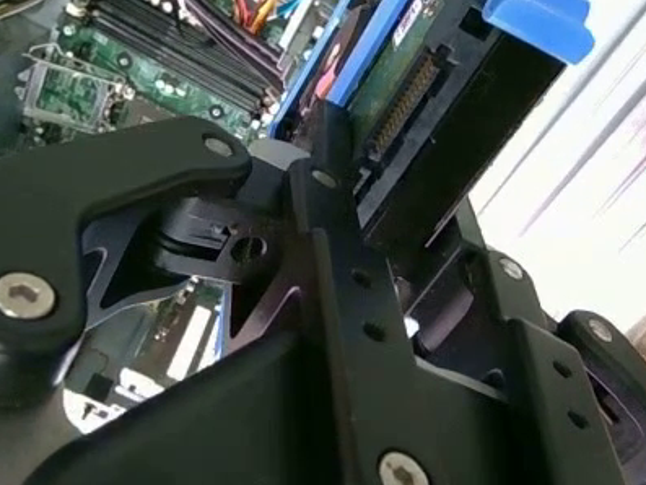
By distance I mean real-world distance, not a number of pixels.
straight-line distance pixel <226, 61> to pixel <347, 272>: 15.3 inches
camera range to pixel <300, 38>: 12.1 inches
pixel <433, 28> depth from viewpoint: 4.7 inches
